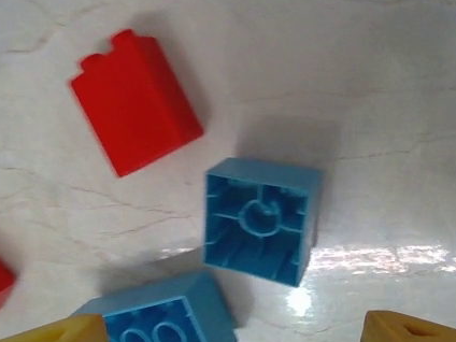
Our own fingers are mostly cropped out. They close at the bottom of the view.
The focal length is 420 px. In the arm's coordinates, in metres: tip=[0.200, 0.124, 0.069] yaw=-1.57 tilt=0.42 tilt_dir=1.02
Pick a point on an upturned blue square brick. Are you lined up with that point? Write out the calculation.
Upturned blue square brick: at (261, 221)
Spot straight below the gripper: (279, 259)
Gap right in the picture ≈ -0.008 m
Gap up in the picture ≈ 0.009 m
Picture right, in the arm's axes = (cos(yaw), sin(yaw)) = (cos(-1.57), sin(-1.57)) = (0.001, -1.000)
Picture up, in the arm's axes = (-sin(yaw), cos(yaw)) = (1.000, 0.001)
Move = gap right × picture right + gap up × picture up = -0.008 × (0.001, -1.000) + 0.009 × (1.000, 0.001) = (0.009, 0.008) m
Target = tip + move = (0.200, 0.124) + (0.009, 0.008) = (0.209, 0.132) m
Length of the move = √(0.009² + 0.008²) = 0.012 m
Lined up (within 0.02 m)? 0.012 < 0.02, so yes
